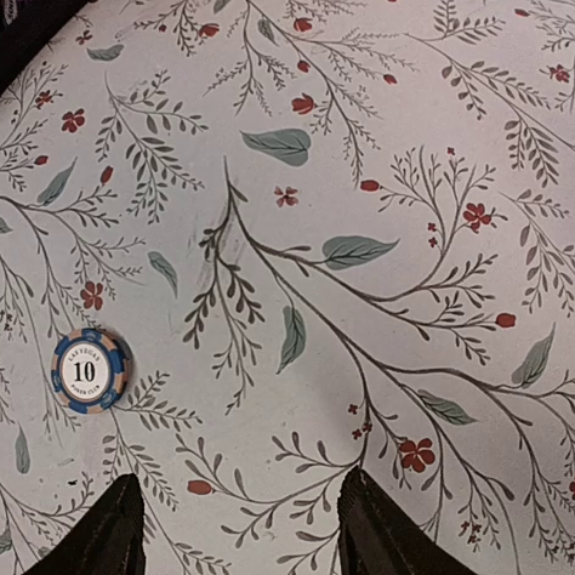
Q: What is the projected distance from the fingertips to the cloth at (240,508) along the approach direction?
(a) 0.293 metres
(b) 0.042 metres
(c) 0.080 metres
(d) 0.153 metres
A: b
